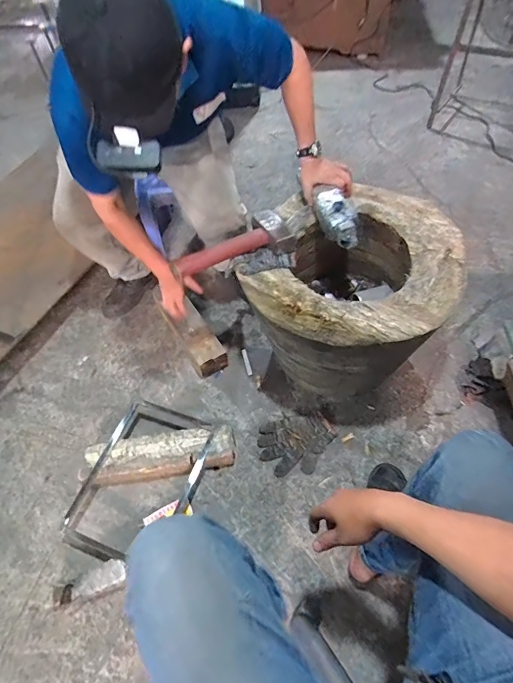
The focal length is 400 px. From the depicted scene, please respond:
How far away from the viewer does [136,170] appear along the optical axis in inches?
26.68

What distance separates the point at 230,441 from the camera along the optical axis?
1027mm

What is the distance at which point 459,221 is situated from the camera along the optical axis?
65.97 inches

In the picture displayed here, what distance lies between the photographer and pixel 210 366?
1.184 meters

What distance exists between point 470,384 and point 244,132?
169.5 centimetres

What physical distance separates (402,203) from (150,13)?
0.742 meters

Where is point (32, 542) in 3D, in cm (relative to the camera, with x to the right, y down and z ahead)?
(-54.4, 49.0, 96.3)

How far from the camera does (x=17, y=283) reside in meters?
1.596

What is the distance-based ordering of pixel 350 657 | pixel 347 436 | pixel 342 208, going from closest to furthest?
pixel 350 657
pixel 342 208
pixel 347 436

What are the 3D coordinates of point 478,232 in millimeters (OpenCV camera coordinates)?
(901, -443, 1608)

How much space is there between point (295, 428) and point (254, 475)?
16.9cm

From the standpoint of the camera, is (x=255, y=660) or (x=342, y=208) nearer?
(x=255, y=660)

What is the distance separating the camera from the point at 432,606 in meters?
0.467

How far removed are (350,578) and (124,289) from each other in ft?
3.547

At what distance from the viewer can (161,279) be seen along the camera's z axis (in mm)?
1131

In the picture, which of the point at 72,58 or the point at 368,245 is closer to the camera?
the point at 72,58

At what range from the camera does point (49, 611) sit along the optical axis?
2.879 feet

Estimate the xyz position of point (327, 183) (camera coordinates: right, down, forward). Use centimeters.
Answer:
(19.1, -42.4, 105.9)

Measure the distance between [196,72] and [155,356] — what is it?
79.5cm

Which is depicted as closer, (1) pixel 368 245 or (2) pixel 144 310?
(1) pixel 368 245

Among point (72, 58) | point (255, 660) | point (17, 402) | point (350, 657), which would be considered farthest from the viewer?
point (17, 402)

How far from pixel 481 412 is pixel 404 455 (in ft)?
0.850

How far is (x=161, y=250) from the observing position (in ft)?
4.743
